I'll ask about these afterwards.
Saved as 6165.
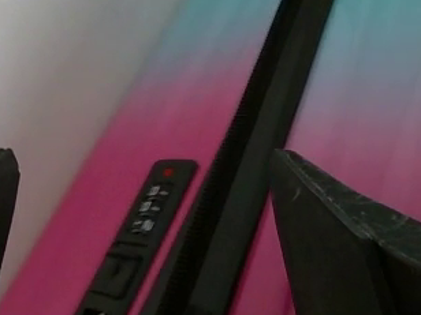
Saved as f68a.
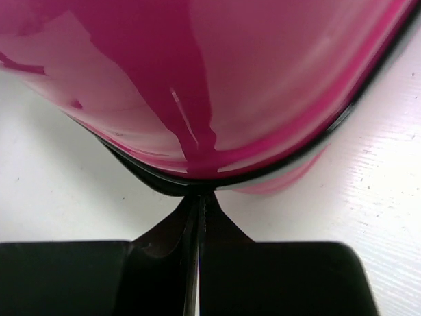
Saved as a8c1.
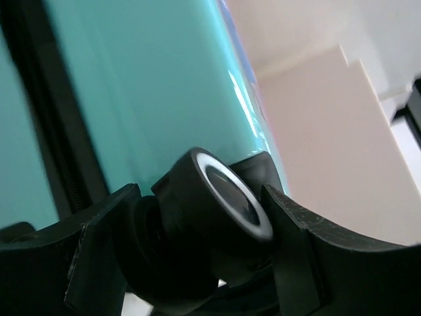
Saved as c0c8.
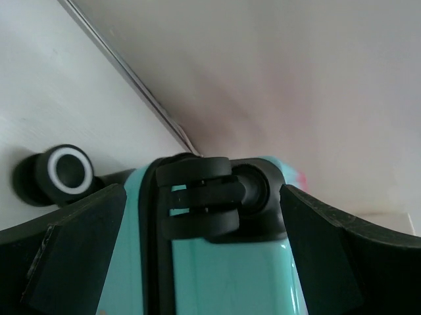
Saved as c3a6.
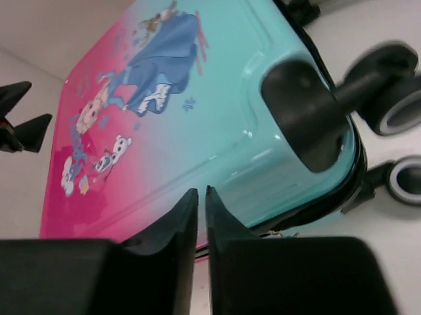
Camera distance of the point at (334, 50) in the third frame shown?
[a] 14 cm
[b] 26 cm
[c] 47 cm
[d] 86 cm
d
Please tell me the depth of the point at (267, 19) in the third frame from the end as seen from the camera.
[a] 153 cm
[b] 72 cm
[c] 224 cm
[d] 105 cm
b
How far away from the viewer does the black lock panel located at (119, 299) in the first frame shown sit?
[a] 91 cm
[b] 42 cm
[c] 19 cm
c
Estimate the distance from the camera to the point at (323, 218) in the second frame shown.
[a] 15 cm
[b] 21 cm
b
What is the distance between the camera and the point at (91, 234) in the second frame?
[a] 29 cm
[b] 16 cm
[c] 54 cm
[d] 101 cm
a
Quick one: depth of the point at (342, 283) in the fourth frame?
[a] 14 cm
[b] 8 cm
b
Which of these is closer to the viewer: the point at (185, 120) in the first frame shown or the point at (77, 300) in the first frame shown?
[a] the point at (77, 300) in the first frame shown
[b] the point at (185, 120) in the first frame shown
a
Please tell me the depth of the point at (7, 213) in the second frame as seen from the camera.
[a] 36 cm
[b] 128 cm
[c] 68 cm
a
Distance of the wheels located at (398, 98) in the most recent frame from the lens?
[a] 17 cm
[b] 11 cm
a
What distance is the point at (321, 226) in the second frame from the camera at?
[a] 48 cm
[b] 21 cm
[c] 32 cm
b
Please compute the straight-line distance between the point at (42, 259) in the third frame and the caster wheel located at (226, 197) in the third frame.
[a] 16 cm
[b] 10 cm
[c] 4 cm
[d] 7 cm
d
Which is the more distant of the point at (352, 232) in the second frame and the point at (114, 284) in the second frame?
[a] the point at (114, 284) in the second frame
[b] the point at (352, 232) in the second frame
b
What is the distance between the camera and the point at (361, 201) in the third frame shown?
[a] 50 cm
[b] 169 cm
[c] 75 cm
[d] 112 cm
c
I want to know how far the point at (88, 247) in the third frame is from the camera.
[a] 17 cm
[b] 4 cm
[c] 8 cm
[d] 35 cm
c
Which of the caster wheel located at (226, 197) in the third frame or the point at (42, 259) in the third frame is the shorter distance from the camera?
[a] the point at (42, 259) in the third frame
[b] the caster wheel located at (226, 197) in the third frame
a
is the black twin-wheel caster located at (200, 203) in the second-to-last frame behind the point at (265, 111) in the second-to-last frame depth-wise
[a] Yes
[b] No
b
